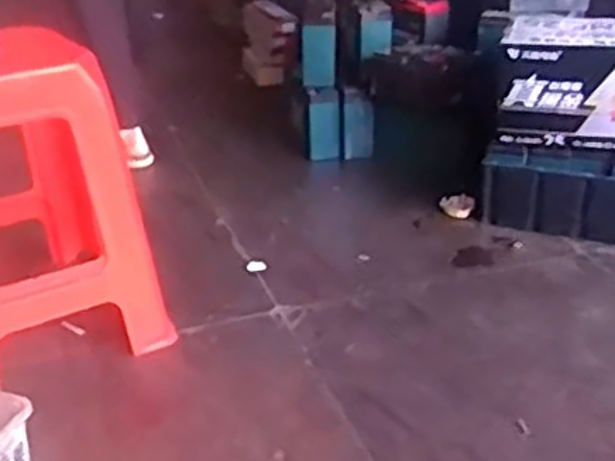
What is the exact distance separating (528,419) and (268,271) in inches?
22.35

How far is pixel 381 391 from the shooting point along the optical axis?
49.85 inches

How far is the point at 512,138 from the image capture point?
1667 millimetres

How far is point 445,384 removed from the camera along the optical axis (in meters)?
1.275

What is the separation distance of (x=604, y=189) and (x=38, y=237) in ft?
3.410

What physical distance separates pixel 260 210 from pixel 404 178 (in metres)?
0.337

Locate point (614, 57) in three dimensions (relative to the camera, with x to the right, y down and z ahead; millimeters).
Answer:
(541, -306, 1564)

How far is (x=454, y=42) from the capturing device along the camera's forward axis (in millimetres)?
2022

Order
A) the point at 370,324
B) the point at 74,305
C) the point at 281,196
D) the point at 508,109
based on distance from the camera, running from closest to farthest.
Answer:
1. the point at 74,305
2. the point at 370,324
3. the point at 508,109
4. the point at 281,196

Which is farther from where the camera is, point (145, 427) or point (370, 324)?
point (370, 324)

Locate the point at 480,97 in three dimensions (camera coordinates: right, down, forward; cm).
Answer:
(36.6, -28.1, 187.2)

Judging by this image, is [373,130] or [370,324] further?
[373,130]

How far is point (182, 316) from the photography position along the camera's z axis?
1.424 m

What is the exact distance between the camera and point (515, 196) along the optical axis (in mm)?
1703

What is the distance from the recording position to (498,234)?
1.688m

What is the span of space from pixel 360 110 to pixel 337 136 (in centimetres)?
7.8

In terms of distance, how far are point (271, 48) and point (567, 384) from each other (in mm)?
1572

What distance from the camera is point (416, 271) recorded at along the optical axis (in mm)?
1586

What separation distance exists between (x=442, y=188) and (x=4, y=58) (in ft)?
3.129

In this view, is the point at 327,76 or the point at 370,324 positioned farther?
the point at 327,76

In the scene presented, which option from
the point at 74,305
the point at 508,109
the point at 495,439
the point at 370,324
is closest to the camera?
the point at 495,439

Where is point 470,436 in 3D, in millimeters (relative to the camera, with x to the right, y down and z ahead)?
(216, 273, 1168)

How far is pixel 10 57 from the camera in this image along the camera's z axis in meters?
1.261
